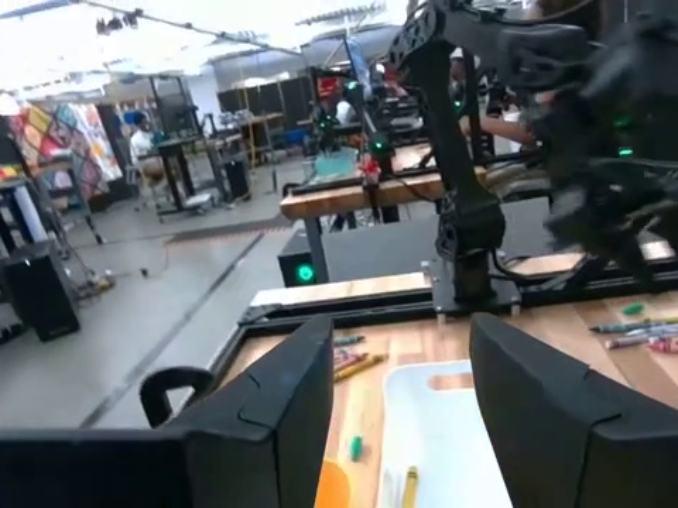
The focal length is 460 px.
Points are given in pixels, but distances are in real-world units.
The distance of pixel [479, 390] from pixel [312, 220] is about 168 centimetres.
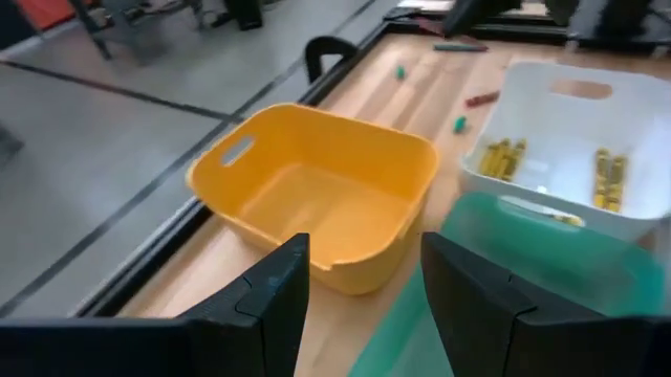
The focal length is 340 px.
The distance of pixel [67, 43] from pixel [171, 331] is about 481 centimetres.
